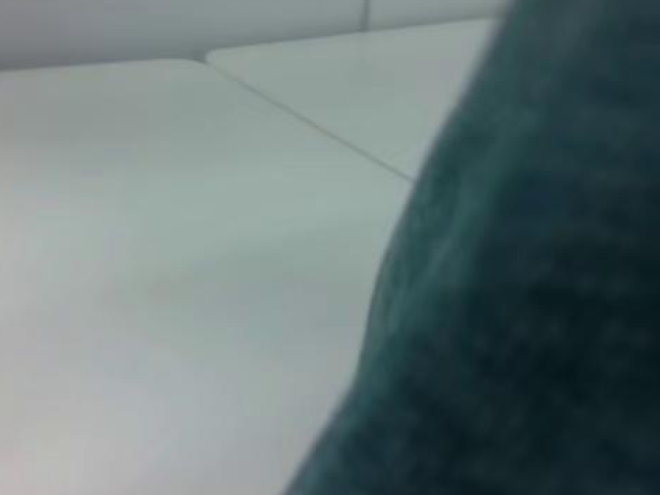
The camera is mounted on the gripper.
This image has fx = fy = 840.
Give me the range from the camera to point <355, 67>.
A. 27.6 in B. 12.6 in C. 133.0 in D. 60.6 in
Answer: A
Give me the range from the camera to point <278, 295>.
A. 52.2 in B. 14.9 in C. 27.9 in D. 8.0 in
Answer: B
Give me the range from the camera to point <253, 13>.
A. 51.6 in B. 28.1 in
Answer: B
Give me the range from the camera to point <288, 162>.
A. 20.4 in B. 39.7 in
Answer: A
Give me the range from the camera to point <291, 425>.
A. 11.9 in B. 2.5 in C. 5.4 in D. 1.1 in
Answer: A
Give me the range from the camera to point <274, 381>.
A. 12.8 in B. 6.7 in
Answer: A
